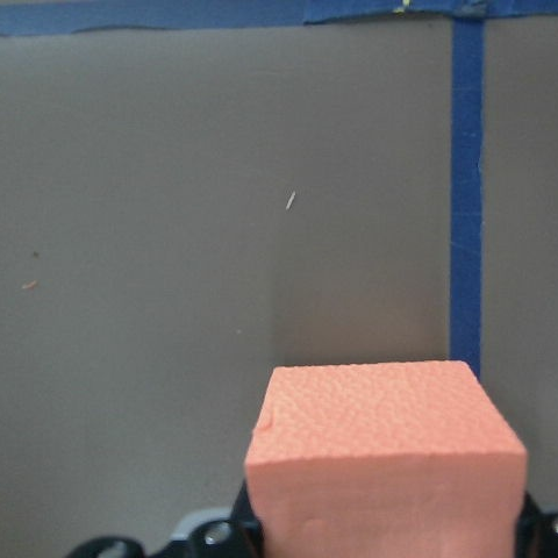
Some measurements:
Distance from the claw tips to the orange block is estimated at 4.4 cm.
